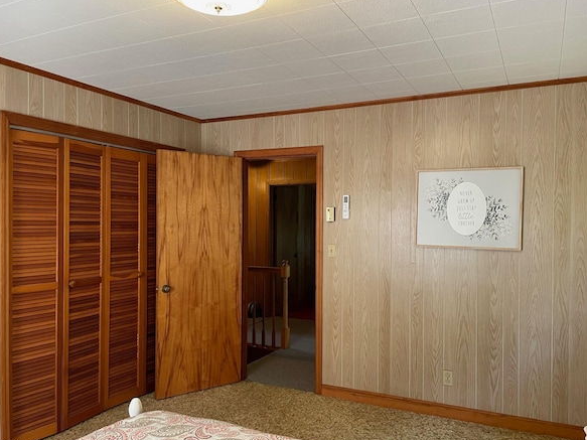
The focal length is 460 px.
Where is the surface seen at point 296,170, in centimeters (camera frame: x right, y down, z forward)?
(4, -71, 667)

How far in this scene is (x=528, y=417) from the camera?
3190 millimetres

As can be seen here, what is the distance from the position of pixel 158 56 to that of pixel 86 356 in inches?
85.5

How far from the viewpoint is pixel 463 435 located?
3137 mm

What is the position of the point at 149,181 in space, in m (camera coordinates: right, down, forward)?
(-1.22, -0.32, 3.94)

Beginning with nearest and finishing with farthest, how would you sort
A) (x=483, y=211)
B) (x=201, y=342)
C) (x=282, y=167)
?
1. (x=483, y=211)
2. (x=201, y=342)
3. (x=282, y=167)

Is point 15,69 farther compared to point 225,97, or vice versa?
point 225,97

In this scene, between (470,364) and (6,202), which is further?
(470,364)

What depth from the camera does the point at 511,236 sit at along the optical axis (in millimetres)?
3235

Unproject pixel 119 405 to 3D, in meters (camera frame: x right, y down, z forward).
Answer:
(-1.37, 1.46, 3.65)

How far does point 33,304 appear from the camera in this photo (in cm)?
302

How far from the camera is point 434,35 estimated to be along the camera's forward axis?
7.86 feet

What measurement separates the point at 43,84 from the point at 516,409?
3909 millimetres

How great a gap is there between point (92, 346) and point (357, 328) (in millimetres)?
2043

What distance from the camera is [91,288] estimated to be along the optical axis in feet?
11.2

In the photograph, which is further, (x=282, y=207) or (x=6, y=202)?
(x=282, y=207)

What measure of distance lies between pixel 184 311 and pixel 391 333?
1.72 metres

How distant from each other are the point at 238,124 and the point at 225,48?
5.73 ft

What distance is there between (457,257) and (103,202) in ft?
8.78

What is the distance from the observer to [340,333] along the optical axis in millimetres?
3860

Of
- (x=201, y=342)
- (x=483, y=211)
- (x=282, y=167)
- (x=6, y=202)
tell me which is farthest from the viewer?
(x=282, y=167)

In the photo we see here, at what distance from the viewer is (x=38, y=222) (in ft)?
10.00

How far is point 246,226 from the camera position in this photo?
4426 mm
